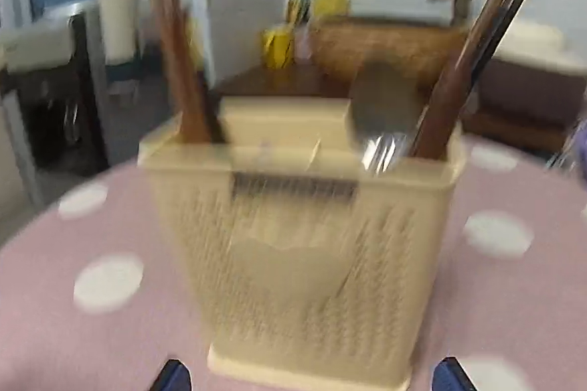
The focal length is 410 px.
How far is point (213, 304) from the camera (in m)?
0.229
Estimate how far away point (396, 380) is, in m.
0.239
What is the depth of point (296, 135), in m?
0.238
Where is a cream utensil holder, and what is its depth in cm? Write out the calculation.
Location: (308, 258)
Opposite edges: (156, 207), (434, 273)
Size in pixels = √((434 − 156)² + (273 − 207)²) = 286 px
Physical size ≈ 13.5 cm
Distance from the camera = focal length × physical size / size in pixels = 410 × 13.5 / 286 = 19.4 cm
